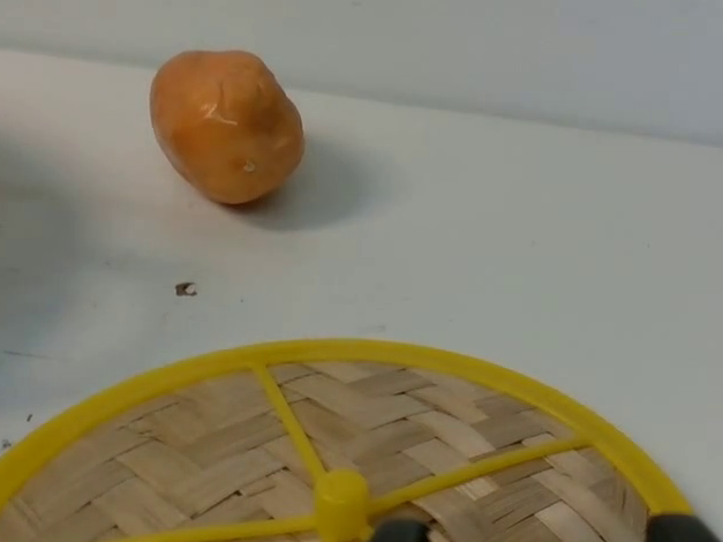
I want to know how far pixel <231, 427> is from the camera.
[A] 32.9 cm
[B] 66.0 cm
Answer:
A
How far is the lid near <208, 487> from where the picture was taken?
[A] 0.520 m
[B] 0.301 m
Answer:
B
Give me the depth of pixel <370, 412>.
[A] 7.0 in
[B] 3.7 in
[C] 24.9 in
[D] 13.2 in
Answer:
D
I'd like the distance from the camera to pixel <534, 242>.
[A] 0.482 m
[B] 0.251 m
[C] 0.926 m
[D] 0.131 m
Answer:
A
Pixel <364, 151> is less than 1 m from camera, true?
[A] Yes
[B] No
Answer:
A
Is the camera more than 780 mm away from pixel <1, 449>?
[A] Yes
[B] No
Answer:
B
